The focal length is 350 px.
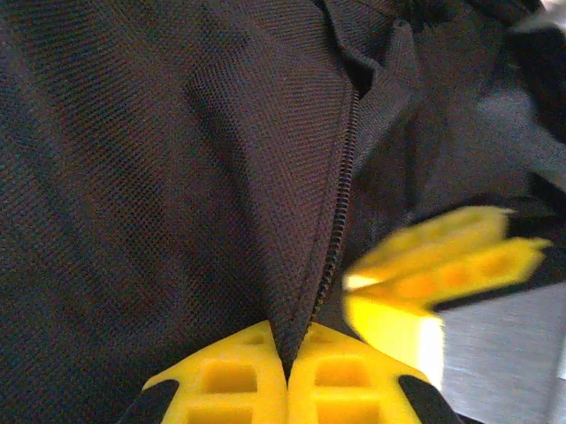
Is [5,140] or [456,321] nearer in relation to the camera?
[5,140]

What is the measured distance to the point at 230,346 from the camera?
3.01 inches

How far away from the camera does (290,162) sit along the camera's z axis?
85 millimetres

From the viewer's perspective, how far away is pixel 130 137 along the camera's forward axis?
0.08m

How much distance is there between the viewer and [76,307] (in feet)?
0.24

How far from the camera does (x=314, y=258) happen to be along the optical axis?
2.94 inches

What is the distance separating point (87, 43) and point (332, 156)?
0.06 m

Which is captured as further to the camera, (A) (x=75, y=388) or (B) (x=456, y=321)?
(B) (x=456, y=321)

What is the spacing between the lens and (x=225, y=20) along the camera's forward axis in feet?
0.31

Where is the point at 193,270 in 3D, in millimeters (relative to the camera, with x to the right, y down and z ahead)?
(-23, 15, 88)

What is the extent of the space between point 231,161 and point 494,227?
9.5 centimetres

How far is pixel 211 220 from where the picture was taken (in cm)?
9.0

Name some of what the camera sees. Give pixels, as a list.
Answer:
- zipper (340, 194)

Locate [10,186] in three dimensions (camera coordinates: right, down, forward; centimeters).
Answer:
(-5.3, -0.5, 6.6)

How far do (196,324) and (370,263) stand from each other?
0.07 meters

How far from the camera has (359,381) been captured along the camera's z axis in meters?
0.07

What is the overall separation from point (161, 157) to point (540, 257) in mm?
105
